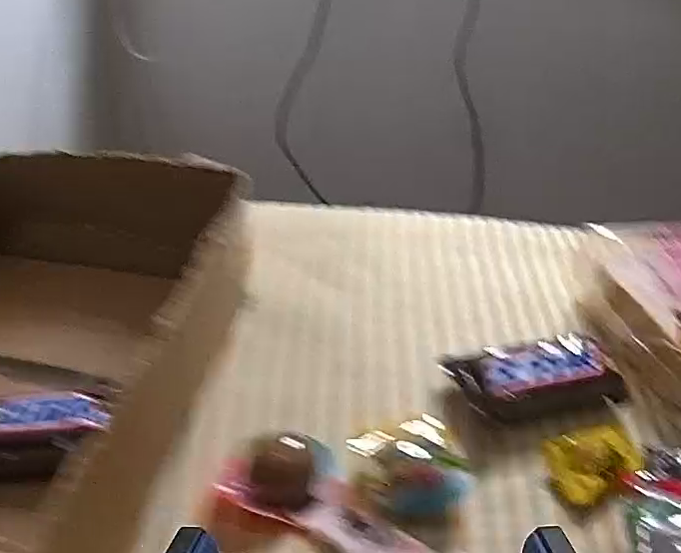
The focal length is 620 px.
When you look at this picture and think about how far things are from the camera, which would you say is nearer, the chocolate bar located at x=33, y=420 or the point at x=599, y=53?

chocolate bar located at x=33, y=420

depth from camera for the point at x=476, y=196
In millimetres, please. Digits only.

708

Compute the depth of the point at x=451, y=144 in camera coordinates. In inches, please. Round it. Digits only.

26

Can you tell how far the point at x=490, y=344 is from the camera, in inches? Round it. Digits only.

11

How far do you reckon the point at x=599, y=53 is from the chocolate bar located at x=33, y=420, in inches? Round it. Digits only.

25

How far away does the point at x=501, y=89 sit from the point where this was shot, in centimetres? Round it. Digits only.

62

